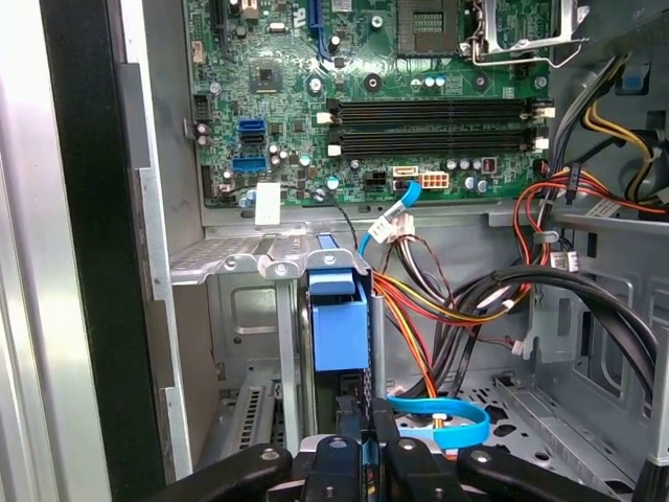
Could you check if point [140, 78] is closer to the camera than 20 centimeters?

yes

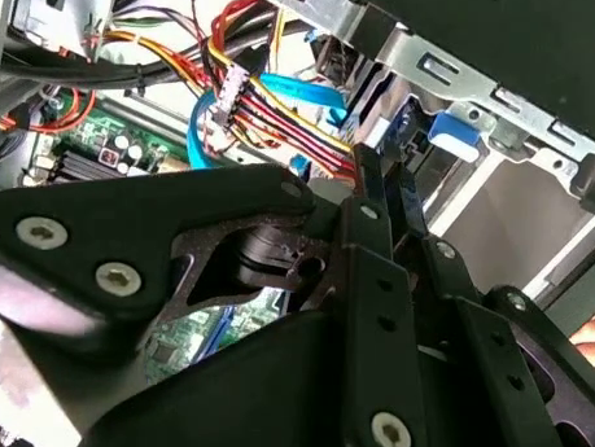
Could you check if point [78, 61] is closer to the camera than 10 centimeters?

no

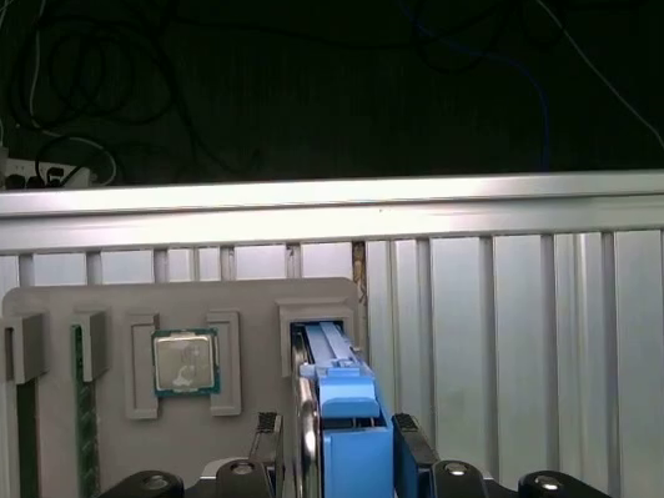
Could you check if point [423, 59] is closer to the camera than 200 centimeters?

yes

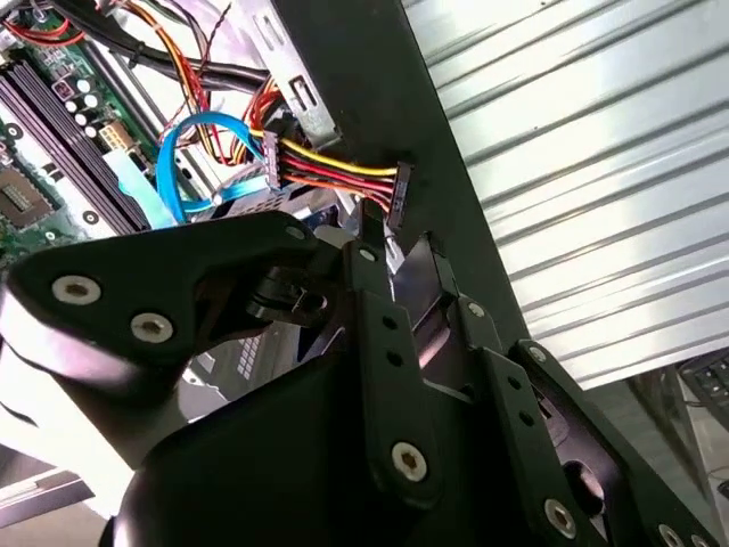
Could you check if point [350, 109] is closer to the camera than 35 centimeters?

yes

